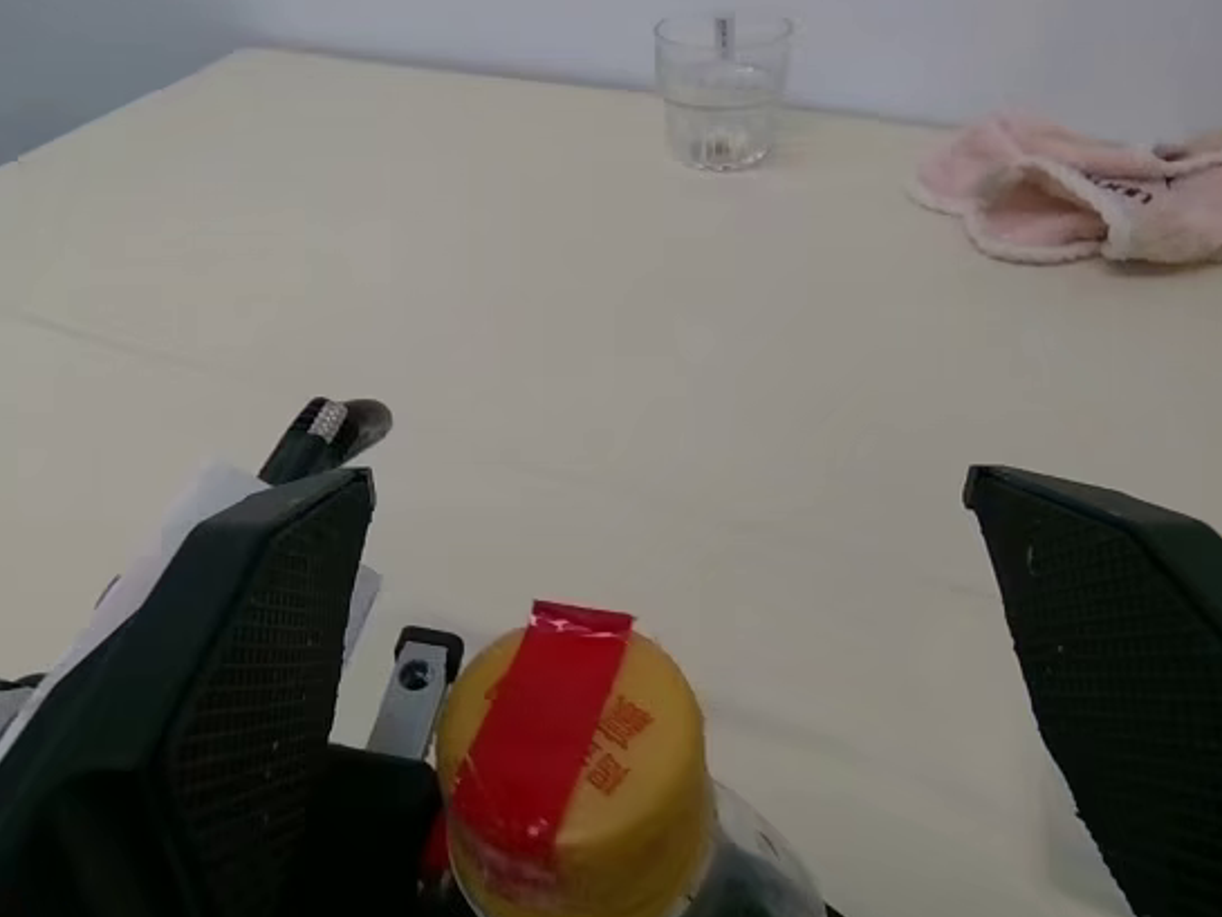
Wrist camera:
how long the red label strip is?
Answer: 1.1 inches
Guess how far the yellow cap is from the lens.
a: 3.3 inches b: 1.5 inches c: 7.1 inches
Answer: a
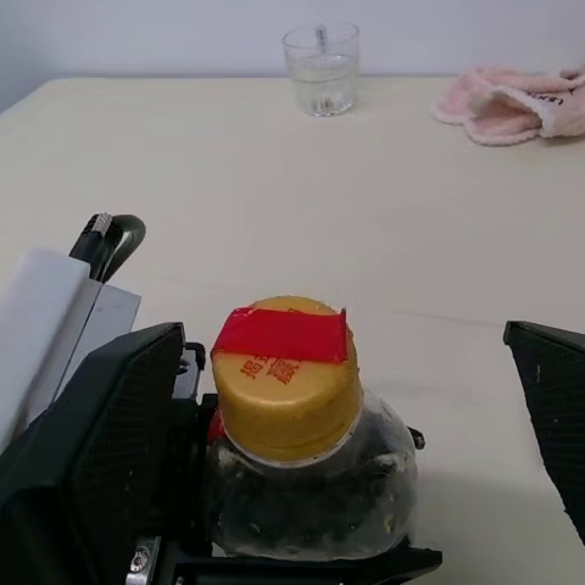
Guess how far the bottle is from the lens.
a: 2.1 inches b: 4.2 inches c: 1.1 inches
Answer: b
